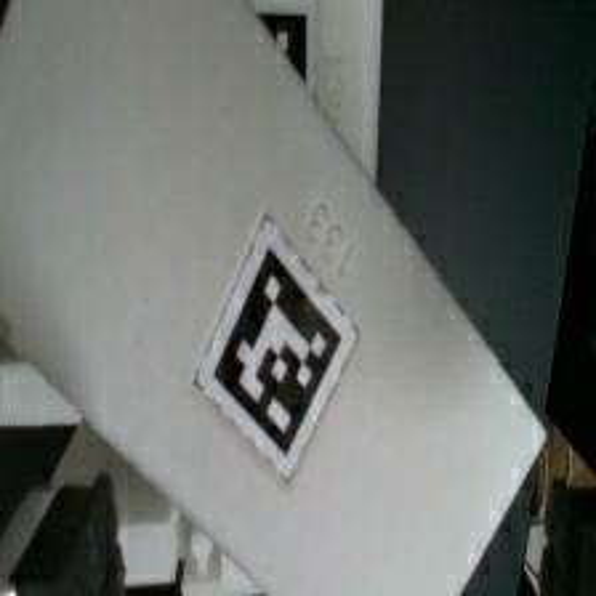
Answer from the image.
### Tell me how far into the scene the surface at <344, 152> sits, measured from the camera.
8.4 centimetres

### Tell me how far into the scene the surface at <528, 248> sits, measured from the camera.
27.6 centimetres

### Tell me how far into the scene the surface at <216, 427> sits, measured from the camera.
9.1 centimetres

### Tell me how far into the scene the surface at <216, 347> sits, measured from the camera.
8.8 centimetres

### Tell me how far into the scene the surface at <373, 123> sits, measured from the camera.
11.6 centimetres

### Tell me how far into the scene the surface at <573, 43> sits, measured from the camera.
25.7 centimetres

